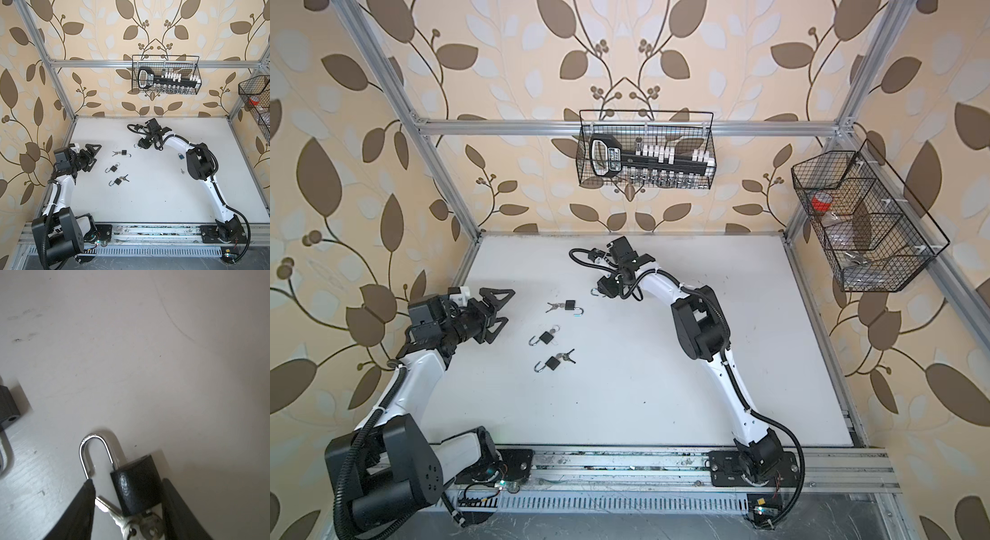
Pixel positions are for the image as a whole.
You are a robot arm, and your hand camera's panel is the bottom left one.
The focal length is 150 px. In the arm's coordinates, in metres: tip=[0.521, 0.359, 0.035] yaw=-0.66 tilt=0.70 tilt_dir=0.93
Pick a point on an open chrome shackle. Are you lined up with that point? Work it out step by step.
Open chrome shackle: pixel (95, 448)
Going straight down, the gripper lands at: (126, 482)
Offset right in the image ~ -0.024 m
Offset up in the image ~ 0.022 m
Image right, in the arm's axes = (cos(yaw), sin(yaw)) = (cos(-0.66), sin(-0.66)) = (0.790, -0.613)
Image up, in the arm's axes = (-sin(yaw), cos(yaw)) = (0.613, 0.790)
Move = offset right * image right + offset up * image up = -0.024 * (0.790, -0.613) + 0.022 * (0.613, 0.790) = (-0.005, 0.032) m
New position = tip + move = (0.521, 0.359) + (-0.005, 0.032) = (0.516, 0.391) m
Distance to move = sqrt((-0.005)**2 + 0.032**2) = 0.032 m
Lined up (within 0.02 m)? 0.032 >= 0.02, so no
